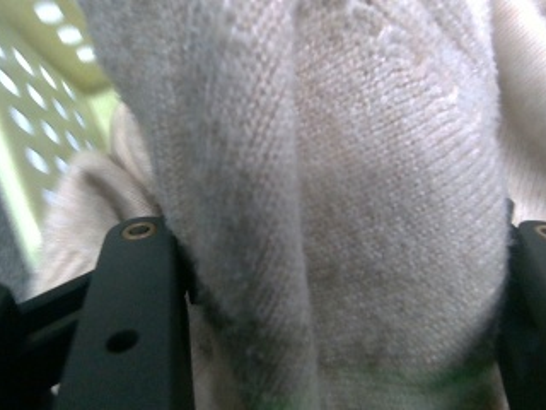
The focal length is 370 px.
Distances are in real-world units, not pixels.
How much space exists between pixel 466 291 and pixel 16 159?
0.139 meters

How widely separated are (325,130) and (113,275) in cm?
4.6

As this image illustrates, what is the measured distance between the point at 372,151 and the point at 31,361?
0.072 meters

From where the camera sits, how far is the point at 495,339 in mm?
71

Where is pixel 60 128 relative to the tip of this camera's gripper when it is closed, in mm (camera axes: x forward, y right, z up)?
(58, -103, 28)

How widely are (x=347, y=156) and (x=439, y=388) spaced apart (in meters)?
0.049

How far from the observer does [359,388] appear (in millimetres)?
72

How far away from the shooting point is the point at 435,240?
0.064 metres

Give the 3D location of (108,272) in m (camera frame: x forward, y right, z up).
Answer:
(0.071, -0.030, -0.012)

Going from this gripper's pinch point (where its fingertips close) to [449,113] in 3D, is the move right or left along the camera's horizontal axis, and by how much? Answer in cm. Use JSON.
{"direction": "right", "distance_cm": 1.8}

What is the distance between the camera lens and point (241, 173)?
0.204 ft

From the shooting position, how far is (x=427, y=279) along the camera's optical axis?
0.066 m

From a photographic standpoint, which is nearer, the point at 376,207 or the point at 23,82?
the point at 376,207

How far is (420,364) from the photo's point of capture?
0.069 m

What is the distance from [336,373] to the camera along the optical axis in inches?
2.85

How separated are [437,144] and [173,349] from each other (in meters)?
0.053

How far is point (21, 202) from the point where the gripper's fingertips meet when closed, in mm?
89

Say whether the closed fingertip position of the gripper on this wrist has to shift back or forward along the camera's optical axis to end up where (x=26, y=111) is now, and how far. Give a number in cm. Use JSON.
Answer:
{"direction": "forward", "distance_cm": 3.8}

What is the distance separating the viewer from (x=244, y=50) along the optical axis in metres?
0.058

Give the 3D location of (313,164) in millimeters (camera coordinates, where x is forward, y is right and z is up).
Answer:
(66, 7, 7)

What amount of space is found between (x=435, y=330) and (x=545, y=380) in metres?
0.018

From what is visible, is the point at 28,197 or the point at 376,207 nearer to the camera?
the point at 376,207

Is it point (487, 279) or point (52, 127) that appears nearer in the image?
point (487, 279)

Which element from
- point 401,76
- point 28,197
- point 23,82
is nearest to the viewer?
point 401,76

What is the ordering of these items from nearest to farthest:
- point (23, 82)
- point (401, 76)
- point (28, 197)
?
point (401, 76) → point (28, 197) → point (23, 82)

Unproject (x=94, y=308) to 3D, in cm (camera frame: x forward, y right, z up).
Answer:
(6.2, -2.9, -1.7)

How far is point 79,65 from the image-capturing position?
185 mm
